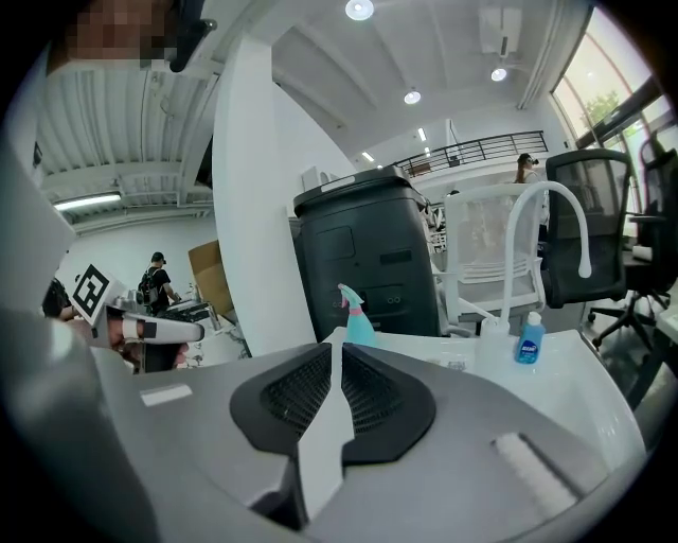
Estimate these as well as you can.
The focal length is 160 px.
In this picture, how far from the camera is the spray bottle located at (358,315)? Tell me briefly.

Approximately 0.38 m.

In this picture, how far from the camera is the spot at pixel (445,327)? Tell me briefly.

Approximately 0.62 m.

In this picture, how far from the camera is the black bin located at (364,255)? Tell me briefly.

Approximately 0.60 m.

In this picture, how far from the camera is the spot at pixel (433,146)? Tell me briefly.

Approximately 4.27 m.

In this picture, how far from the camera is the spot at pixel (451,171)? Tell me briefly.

Approximately 3.95 m.

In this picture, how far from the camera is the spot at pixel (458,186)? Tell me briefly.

Approximately 4.08 m.

